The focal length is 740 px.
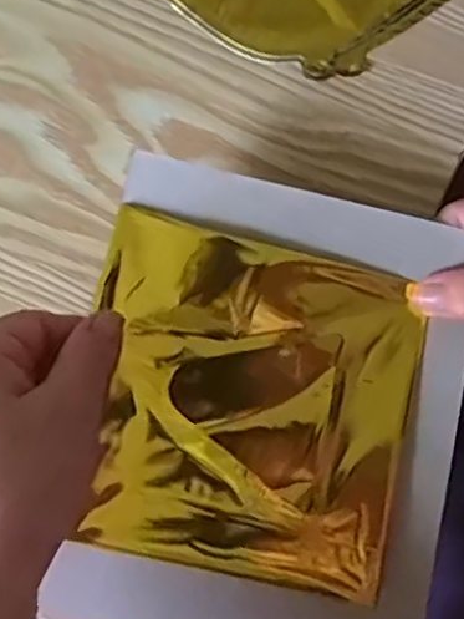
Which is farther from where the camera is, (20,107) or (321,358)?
(20,107)

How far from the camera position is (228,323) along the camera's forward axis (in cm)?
31.7

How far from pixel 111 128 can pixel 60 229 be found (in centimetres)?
5.9

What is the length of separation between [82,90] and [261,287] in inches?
5.98

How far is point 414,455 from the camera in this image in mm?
321

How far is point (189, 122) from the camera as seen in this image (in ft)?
1.23

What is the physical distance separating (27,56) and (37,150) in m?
0.06

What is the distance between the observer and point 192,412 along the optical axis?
30.9 cm

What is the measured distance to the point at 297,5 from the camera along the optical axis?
385 mm

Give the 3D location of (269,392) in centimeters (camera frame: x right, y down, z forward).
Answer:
(1.6, 3.5, 31.6)

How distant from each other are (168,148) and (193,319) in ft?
0.34

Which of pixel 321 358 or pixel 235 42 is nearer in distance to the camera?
pixel 321 358

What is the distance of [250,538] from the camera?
307 mm

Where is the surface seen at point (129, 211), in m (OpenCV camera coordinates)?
(-0.044, -0.043, 0.319)

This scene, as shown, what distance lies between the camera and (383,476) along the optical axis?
0.32 meters

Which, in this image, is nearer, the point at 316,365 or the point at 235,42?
the point at 316,365

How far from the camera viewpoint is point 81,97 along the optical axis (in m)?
0.38

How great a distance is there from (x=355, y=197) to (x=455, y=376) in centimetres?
10.0

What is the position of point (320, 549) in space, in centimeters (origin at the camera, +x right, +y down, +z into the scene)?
(3.7, 9.7, 30.7)

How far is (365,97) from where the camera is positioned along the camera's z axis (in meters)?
0.38
